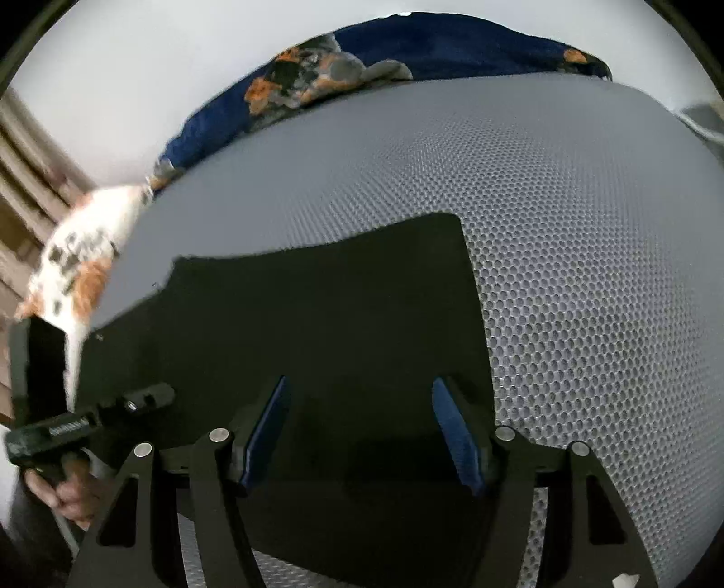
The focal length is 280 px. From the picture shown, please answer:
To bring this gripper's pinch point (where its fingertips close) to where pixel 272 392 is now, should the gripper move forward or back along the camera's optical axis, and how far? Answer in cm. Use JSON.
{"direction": "back", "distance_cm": 3.2}

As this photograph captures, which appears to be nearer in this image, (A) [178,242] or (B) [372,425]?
(B) [372,425]

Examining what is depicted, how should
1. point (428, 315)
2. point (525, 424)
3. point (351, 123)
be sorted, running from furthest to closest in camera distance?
point (351, 123) → point (428, 315) → point (525, 424)

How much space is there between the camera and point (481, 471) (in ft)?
0.199

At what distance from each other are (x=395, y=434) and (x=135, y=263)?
0.519 metres

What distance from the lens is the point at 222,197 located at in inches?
13.10

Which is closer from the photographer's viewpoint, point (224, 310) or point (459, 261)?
point (459, 261)

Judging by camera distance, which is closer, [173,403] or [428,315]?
[428,315]

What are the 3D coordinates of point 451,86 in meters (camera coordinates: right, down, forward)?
(0.128, -0.310, 0.284)

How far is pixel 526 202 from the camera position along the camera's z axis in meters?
0.164

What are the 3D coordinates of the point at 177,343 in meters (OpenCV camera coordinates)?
(-0.161, 0.032, 0.206)

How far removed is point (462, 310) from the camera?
143 mm

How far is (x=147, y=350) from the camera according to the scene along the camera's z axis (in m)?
0.220

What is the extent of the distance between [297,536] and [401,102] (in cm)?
44.5

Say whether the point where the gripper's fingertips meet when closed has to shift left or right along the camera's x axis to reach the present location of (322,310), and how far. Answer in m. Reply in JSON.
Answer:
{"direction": "left", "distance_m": 0.024}

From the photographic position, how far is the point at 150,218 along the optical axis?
0.469 m

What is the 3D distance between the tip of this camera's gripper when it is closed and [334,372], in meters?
0.026

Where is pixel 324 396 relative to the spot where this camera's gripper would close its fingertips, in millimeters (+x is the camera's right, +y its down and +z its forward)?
(-21, 13, 16)

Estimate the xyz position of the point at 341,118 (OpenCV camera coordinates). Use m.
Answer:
(-0.026, -0.263, 0.324)

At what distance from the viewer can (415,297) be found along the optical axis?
6.09 inches

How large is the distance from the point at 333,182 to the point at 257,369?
0.183 meters

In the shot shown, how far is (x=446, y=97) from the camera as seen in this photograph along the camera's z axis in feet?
0.884

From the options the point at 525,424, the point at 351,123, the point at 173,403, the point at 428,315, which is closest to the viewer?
the point at 525,424

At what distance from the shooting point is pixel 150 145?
521mm

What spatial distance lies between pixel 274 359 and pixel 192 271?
147 millimetres

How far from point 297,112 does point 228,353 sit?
44.0 cm

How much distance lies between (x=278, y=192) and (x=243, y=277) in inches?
4.76
